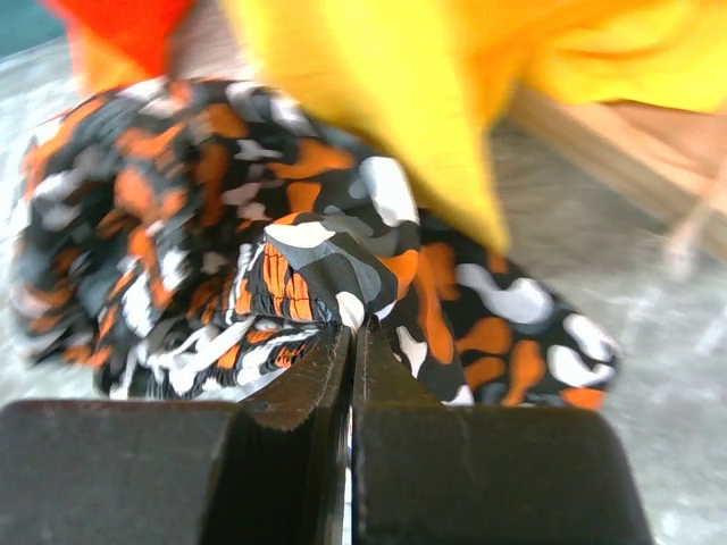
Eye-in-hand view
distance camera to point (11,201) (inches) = 15
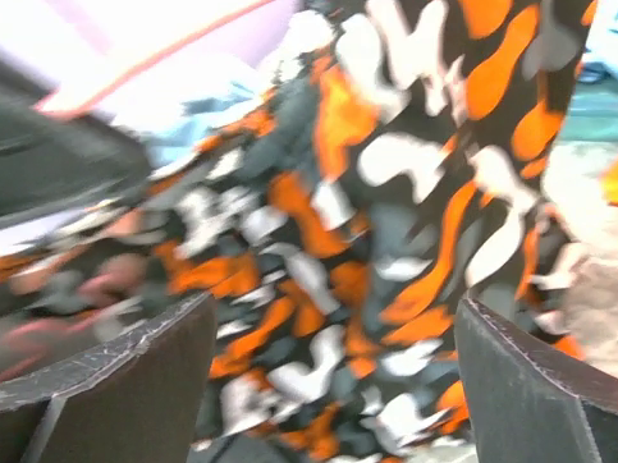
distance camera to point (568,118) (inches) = 20
